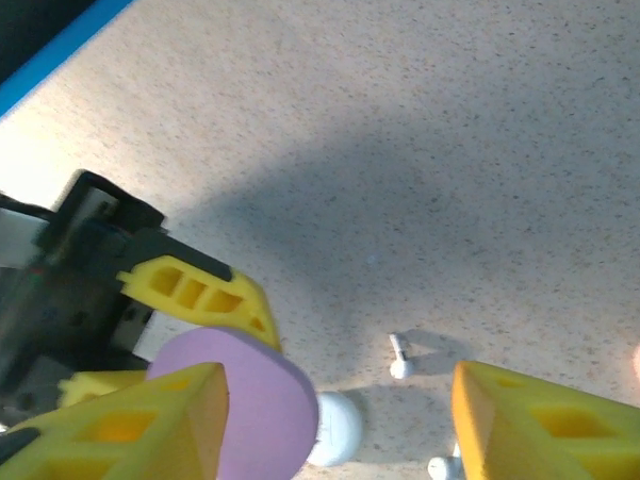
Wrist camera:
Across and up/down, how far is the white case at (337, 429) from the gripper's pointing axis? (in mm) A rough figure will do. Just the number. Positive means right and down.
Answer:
(1, 177)
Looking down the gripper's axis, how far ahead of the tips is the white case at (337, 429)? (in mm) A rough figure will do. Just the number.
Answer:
126
